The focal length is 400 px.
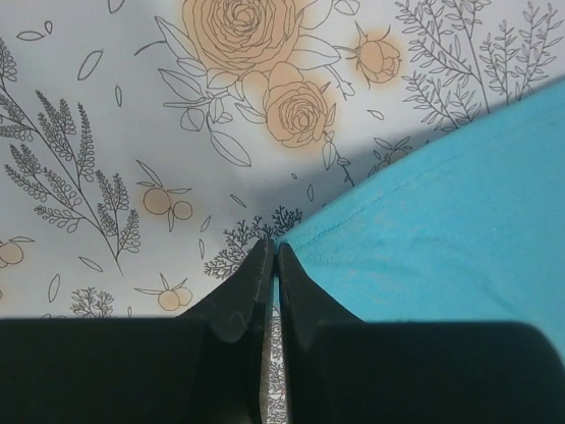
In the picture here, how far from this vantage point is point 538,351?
33mm

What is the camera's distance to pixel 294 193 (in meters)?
0.175

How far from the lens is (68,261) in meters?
0.163

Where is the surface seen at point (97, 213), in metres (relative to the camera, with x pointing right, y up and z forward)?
(-0.074, -0.001, 0.158)

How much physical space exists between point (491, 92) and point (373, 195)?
2.79 inches

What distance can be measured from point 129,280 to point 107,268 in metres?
0.011

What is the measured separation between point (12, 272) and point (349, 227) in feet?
0.467

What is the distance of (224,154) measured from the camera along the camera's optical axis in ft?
0.529

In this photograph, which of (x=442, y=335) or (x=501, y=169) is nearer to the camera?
(x=442, y=335)

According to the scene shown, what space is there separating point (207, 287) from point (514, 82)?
16.8 centimetres

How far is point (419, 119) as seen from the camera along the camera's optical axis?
0.176 meters

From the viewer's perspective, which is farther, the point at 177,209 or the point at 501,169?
the point at 501,169

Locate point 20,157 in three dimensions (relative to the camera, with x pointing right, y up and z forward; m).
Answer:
(-0.096, 0.020, 0.144)

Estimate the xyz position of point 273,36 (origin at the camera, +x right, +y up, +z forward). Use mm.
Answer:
(-3, 66, 148)

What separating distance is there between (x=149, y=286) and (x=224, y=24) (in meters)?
0.113

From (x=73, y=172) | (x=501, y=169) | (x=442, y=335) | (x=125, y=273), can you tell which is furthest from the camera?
(x=501, y=169)

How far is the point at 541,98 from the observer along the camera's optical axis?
7.29 inches

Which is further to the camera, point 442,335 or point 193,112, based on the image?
point 193,112

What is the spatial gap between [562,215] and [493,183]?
55 millimetres

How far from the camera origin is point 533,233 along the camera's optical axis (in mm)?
216

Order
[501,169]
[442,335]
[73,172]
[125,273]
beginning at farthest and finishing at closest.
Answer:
[501,169] → [125,273] → [73,172] → [442,335]

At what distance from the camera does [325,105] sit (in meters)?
0.163

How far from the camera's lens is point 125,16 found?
13.4 centimetres
